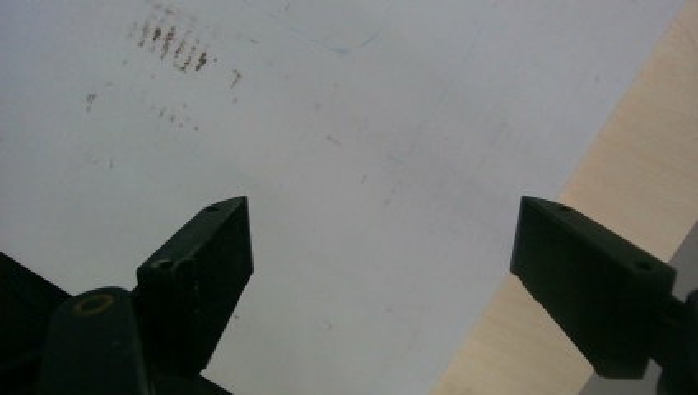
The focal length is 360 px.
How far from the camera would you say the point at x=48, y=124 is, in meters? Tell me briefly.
The point at x=48, y=124 is at a depth of 0.311 meters.
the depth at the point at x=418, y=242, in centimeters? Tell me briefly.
Along the camera's viewing axis, the point at x=418, y=242 is 29.8 centimeters out.
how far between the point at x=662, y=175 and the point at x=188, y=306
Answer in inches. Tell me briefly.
The real-world distance between the point at x=662, y=175 and the point at x=188, y=306 is approximately 14.9 inches.
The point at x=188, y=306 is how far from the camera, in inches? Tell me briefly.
Looking through the camera, the point at x=188, y=306 is about 2.7 inches away.
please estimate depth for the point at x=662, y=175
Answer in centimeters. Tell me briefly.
The point at x=662, y=175 is at a depth of 30.1 centimeters.
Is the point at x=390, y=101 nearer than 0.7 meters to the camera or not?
Yes
